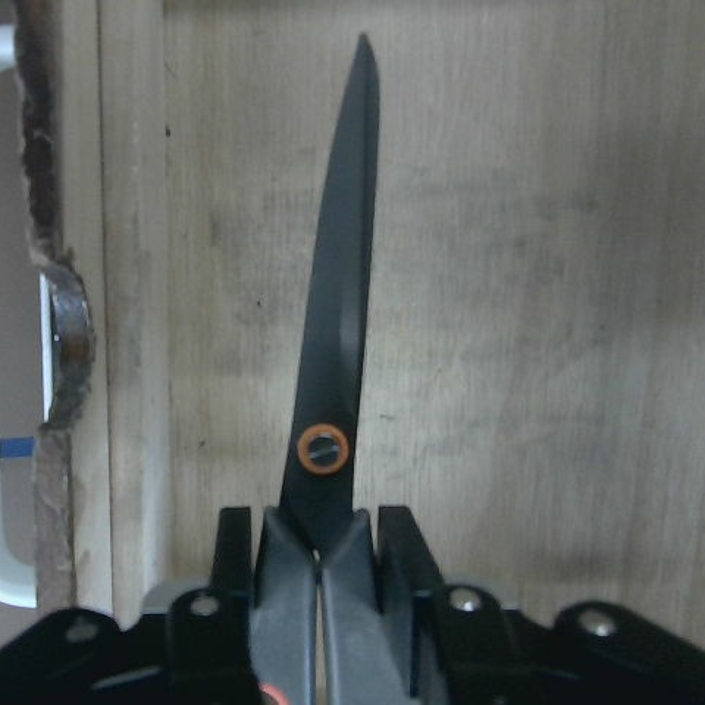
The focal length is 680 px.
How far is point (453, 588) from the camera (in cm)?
11.8
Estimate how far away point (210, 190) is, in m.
0.213
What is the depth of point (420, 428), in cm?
22.1
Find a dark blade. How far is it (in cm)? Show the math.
Position in the image: (317, 498)
Opposite edges: (310, 292), (365, 297)
Size in the image = sqrt((365 - 310)^2 + (297 - 292)^2) = 55 px
True size: about 1.1 cm
Distance = focal length * true size / size in the image = 680 * 1.1 / 55 = 13.6 cm
